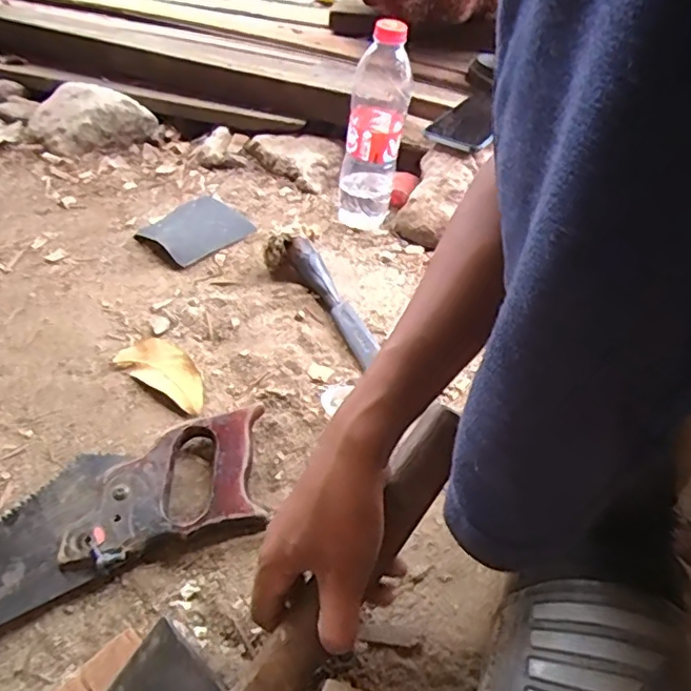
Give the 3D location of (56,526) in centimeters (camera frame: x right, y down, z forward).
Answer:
(-20.5, 12.8, 42.5)

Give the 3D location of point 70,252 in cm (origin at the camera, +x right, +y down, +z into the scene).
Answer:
(-31.7, -10.7, 67.6)

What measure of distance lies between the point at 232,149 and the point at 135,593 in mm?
605

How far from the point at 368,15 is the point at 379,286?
762mm

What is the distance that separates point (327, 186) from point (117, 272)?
11.56 inches

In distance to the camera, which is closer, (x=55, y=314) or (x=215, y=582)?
(x=215, y=582)

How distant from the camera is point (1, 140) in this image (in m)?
0.848

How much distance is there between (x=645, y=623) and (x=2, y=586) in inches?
15.20

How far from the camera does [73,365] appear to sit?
54.9 centimetres

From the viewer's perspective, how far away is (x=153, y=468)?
0.450 meters

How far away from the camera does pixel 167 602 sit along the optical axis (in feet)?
1.341

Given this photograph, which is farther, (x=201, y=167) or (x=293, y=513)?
(x=201, y=167)

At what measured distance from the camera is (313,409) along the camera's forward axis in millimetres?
515

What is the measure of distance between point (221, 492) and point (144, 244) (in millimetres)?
361

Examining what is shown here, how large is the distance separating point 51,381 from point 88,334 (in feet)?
0.190

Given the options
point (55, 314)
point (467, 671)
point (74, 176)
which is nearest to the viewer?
point (467, 671)

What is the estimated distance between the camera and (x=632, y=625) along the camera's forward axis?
0.301m

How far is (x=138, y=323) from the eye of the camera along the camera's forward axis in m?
0.589

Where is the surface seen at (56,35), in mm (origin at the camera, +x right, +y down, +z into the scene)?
(-482, -518, 960)

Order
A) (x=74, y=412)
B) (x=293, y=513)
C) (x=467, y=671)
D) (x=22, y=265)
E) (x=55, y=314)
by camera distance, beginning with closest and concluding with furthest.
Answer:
(x=293, y=513)
(x=467, y=671)
(x=74, y=412)
(x=55, y=314)
(x=22, y=265)

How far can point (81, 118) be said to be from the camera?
0.815m

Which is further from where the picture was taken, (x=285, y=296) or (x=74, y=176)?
(x=74, y=176)

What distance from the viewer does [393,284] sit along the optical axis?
64.2cm
